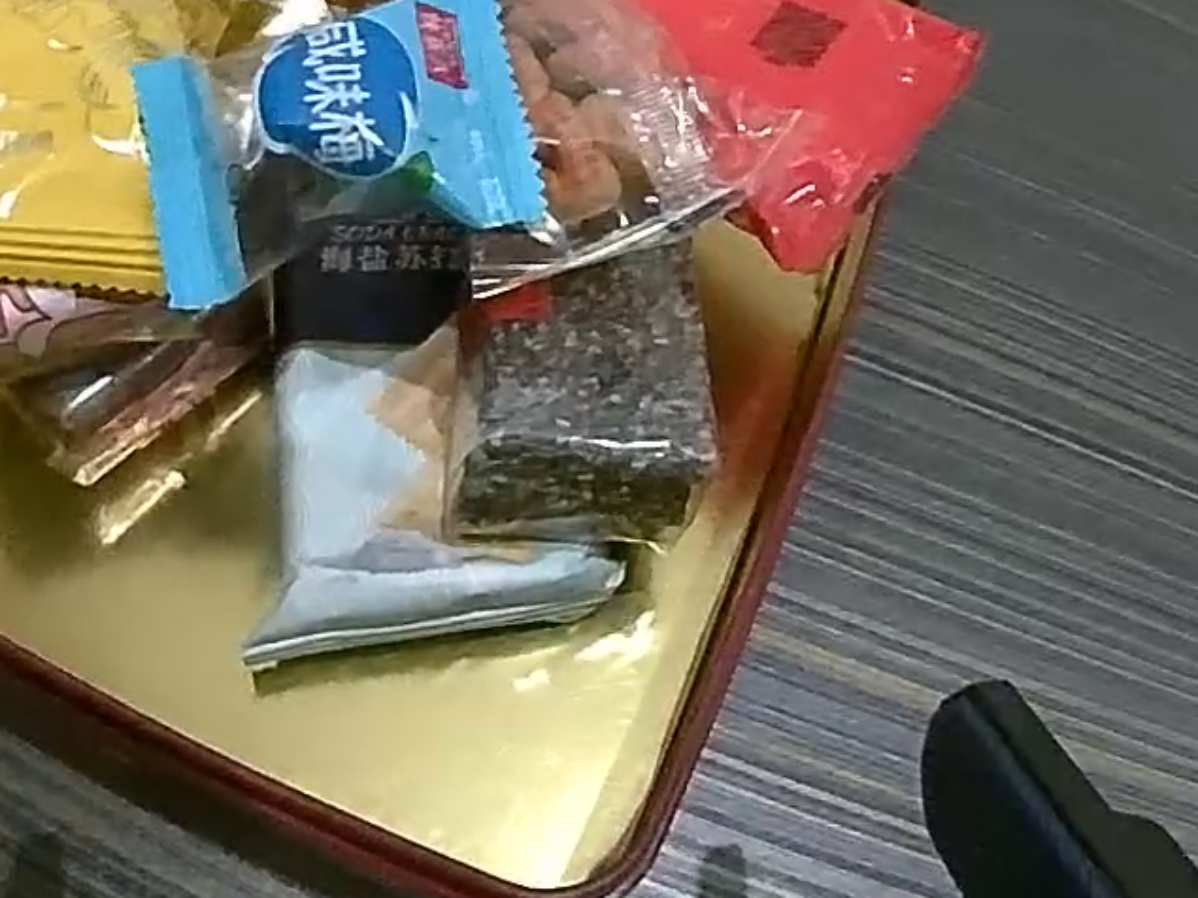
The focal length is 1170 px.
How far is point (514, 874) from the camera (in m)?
0.167
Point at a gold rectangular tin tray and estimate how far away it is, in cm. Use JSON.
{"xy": [506, 776], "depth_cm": 17.6}
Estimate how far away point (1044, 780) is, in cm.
8.6
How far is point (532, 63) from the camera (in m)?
0.176
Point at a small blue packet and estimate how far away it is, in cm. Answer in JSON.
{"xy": [380, 112], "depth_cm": 15.7}
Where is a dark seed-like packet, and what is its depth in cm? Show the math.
Position in the image: (591, 434)
Edge pixels: (463, 387), (710, 392)
Size in the image = sqrt((710 - 463)^2 + (392 - 387)^2) = 247 px
Actual size ≈ 3.7 cm
Depth = focal length * actual size / size in the image = 1170 * 3.7 / 247 = 17.5 cm
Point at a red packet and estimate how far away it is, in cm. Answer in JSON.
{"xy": [780, 34], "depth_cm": 19.1}
